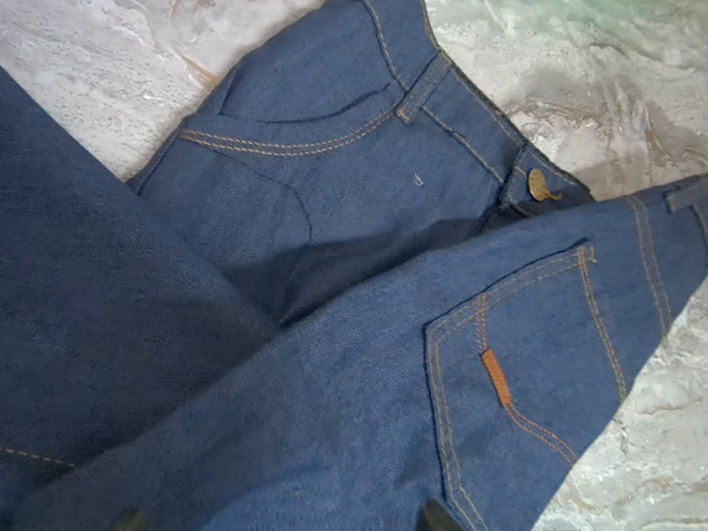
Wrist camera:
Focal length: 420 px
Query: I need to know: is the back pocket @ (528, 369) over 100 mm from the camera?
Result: Yes.
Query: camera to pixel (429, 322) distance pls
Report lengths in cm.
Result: The camera is 21.8 cm from pixel (429, 322).
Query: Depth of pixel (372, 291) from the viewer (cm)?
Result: 20.0 cm from the camera.
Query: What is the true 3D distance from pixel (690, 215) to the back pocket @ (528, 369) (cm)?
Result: 14.8 cm or so.
